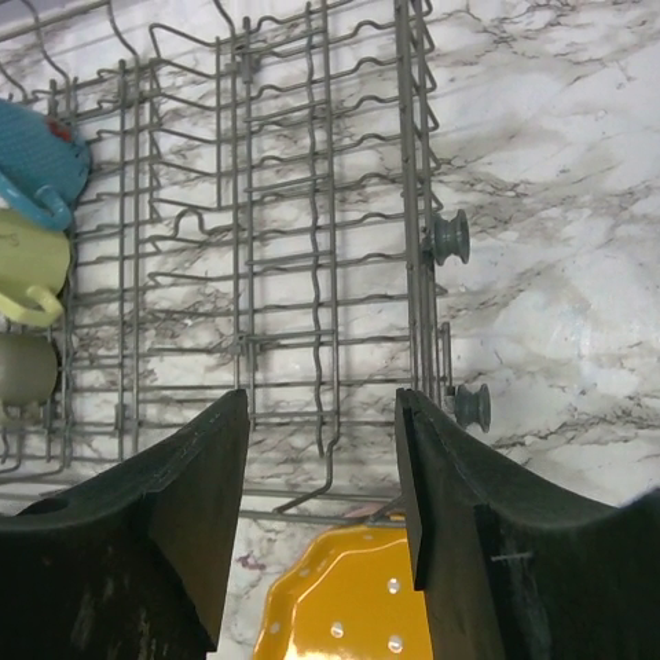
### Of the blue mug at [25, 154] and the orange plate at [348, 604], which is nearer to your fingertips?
Looks like the orange plate.

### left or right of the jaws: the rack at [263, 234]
For the rack at [263, 234], it's left.

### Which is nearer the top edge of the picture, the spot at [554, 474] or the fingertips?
The fingertips are nearer the top of the picture than the spot at [554, 474].

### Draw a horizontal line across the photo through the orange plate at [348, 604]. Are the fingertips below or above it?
The fingertips appear above the orange plate at [348, 604] in the photo.

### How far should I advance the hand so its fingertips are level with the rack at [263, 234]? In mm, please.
Looks like 248 millimeters.

